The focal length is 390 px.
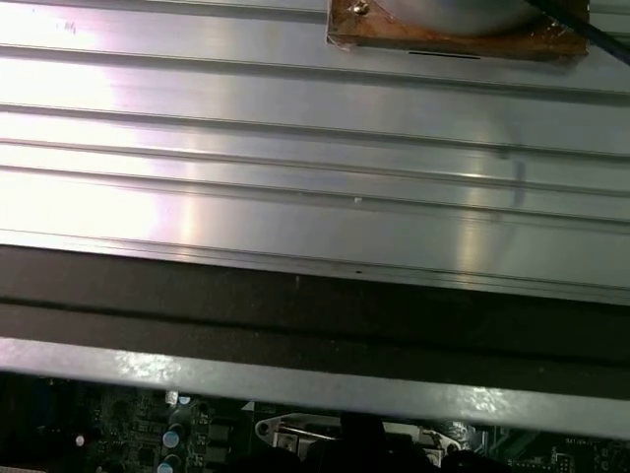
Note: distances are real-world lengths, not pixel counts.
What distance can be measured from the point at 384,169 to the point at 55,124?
0.21 m

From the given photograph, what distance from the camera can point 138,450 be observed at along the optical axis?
0.634 ft

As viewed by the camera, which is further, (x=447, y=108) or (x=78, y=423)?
(x=447, y=108)

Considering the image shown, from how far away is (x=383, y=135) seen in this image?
0.776ft

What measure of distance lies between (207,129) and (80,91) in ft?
0.28

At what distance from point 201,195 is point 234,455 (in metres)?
0.14

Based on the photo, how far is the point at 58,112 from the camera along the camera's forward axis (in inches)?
9.55

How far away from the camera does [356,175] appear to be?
0.24 meters

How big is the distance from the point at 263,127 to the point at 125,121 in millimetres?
87

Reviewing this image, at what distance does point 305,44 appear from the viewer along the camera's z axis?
243 millimetres

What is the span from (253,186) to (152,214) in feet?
0.21

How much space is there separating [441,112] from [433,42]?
0.04 metres

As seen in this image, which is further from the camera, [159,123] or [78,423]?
[159,123]

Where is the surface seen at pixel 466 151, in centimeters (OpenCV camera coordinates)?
(9.2, -5.5, 23.6)

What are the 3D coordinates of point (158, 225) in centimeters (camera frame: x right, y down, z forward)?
(-9.4, -1.0, 23.5)

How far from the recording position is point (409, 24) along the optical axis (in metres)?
0.23

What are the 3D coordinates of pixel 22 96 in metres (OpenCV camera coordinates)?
(-0.184, -0.091, 0.243)

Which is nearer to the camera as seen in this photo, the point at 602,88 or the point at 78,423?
the point at 78,423

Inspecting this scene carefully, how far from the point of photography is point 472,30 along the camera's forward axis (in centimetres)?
22.9

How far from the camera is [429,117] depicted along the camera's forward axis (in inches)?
9.35

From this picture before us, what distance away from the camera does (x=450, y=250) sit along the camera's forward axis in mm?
232
